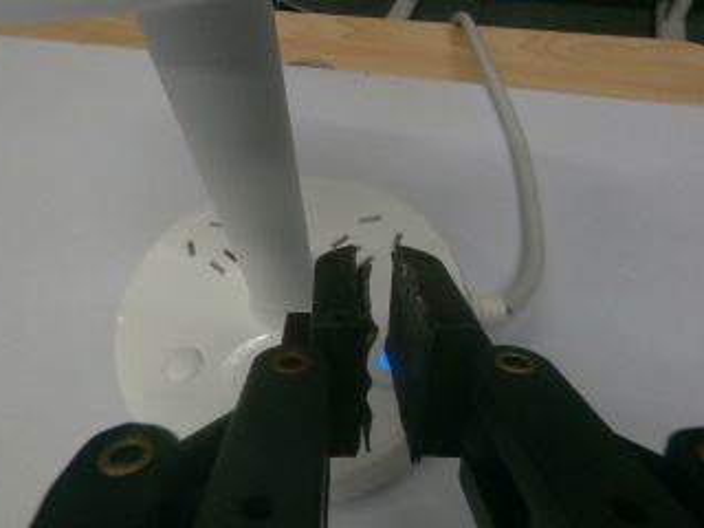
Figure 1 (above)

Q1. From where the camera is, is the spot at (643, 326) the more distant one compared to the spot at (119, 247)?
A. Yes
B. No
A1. B

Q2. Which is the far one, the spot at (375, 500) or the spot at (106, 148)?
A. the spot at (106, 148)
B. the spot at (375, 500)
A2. A

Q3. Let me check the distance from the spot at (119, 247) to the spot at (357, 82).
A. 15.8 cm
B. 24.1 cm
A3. A

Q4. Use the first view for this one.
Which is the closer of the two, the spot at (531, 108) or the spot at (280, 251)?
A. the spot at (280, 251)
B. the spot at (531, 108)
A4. A

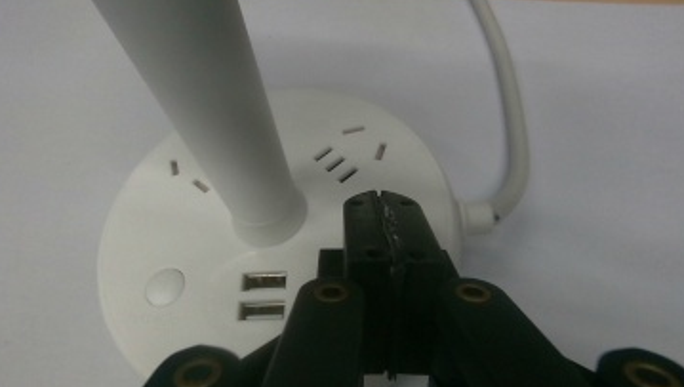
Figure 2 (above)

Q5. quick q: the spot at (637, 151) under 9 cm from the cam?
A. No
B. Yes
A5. A

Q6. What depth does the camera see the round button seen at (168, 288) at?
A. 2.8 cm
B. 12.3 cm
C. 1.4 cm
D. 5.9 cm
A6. B

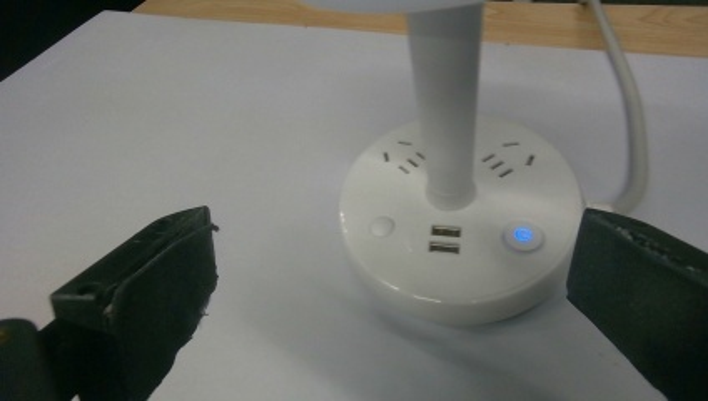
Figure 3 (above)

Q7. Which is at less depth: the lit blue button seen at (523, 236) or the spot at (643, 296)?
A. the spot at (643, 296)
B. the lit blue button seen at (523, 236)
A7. A

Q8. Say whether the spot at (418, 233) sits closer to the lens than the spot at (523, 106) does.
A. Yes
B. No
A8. A

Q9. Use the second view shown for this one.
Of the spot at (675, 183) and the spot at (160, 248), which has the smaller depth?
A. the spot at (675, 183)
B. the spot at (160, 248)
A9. B

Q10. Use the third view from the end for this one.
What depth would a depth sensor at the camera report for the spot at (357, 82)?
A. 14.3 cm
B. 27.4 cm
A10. B

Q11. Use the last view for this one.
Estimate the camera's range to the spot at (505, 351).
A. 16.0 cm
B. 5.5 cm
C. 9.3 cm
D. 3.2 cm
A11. A

